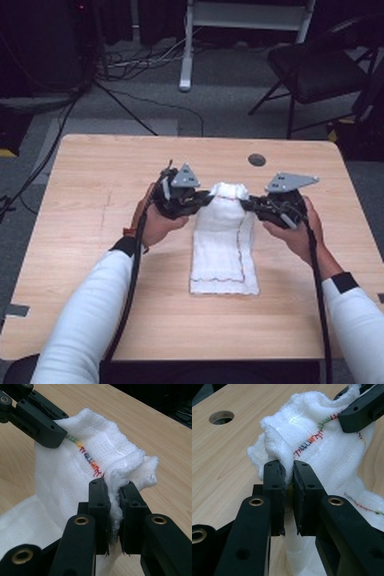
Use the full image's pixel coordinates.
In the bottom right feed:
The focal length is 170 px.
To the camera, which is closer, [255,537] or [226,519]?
[255,537]

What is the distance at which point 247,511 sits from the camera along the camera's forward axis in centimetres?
6.6

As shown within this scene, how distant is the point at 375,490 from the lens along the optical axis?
23.0cm

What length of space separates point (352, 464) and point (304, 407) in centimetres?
5.8

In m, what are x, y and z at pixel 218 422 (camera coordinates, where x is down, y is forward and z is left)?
(-0.114, 0.332, 0.137)

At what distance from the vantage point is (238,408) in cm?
35.0

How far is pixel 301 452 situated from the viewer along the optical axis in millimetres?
110

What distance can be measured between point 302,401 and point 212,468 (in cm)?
18.0

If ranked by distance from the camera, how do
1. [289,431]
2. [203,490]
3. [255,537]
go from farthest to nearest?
[203,490] > [289,431] > [255,537]

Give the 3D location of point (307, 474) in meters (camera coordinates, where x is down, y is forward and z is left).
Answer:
(-0.003, 0.091, -0.010)

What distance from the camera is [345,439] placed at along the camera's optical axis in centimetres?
13.2

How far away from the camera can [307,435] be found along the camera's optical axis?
0.113 meters

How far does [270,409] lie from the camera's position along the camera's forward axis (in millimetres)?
349

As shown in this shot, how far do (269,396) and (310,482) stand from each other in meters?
0.357

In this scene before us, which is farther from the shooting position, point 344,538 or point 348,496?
point 348,496

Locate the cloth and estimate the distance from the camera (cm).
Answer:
(312,444), 11.4 cm

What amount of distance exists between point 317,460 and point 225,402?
13.05 inches

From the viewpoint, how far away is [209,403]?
361 mm
